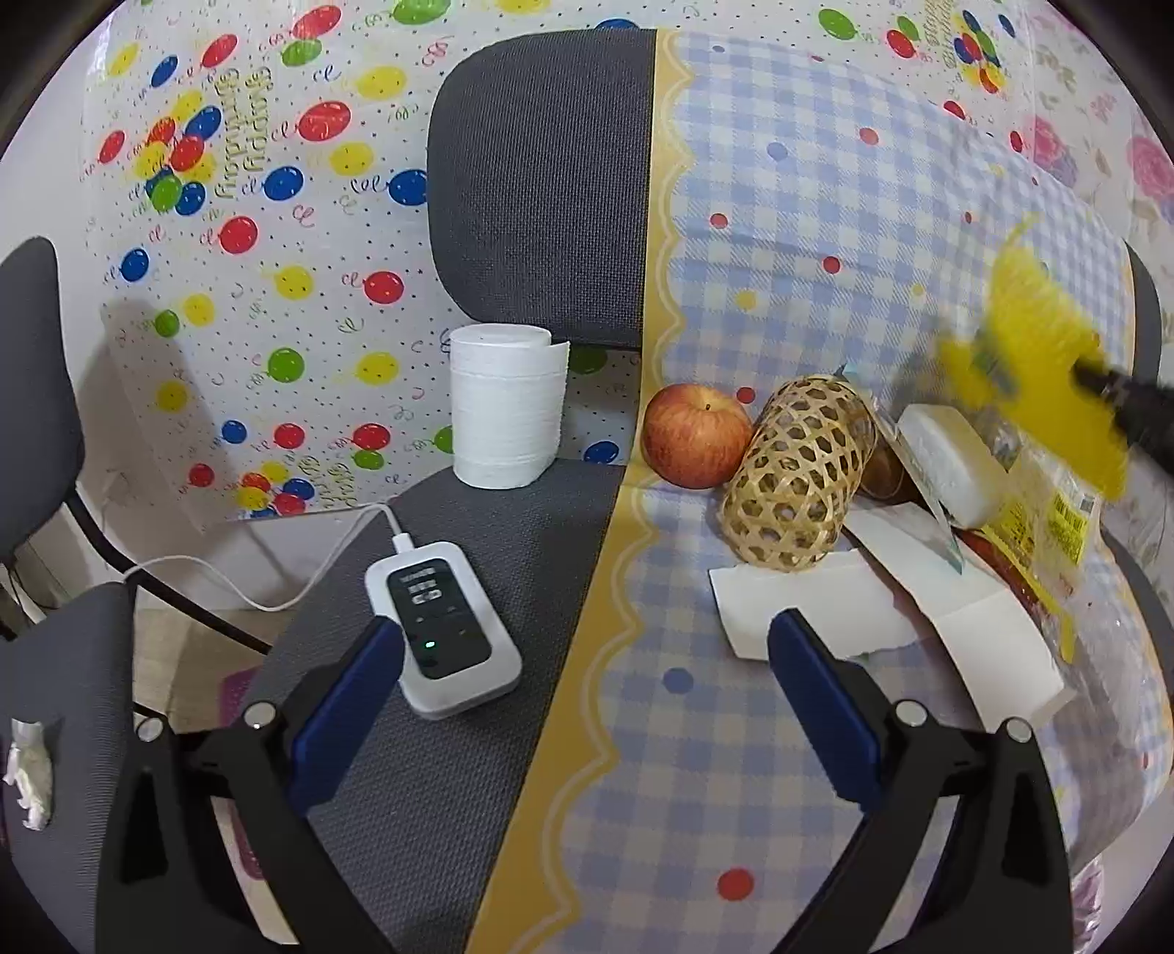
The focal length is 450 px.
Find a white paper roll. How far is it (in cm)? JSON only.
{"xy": [507, 369], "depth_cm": 27.0}
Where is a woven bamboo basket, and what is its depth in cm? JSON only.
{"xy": [784, 505], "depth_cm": 22.1}
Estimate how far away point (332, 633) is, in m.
0.213
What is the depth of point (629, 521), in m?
0.297
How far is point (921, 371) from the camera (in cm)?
27.3
